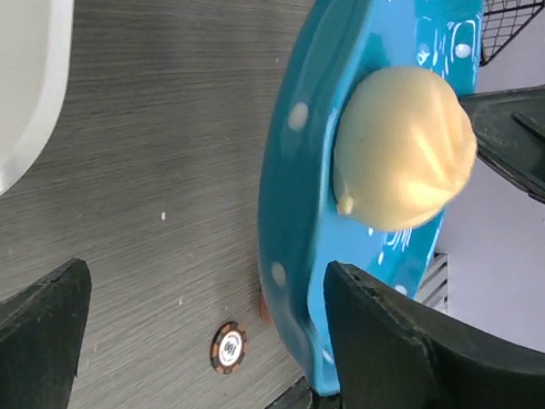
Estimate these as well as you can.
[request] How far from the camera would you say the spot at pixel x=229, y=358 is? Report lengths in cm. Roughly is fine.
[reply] 37 cm
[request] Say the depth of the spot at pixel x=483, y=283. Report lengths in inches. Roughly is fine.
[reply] 30 in
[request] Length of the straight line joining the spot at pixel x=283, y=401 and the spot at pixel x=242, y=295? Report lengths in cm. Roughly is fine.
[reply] 12 cm
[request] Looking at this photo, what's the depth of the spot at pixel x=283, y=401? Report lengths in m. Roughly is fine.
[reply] 0.43 m
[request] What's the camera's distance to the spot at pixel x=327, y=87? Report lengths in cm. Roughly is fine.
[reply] 15 cm
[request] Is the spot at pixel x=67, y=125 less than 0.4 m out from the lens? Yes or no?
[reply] yes
